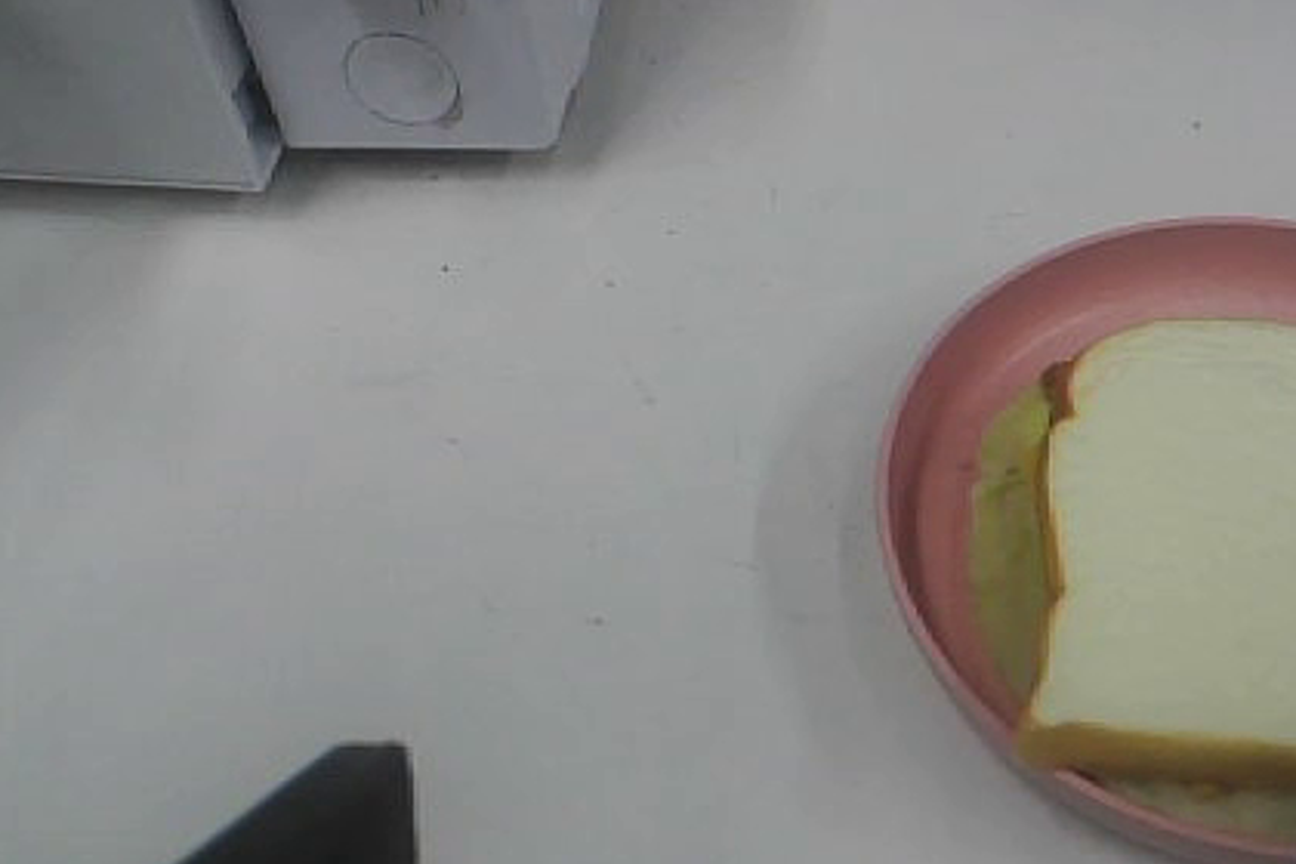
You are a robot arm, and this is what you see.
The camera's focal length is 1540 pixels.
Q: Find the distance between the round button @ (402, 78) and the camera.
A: Roughly 50.0 centimeters from the viewpoint.
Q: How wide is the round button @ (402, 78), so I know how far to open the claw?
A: The round button @ (402, 78): about 3.5 centimeters.
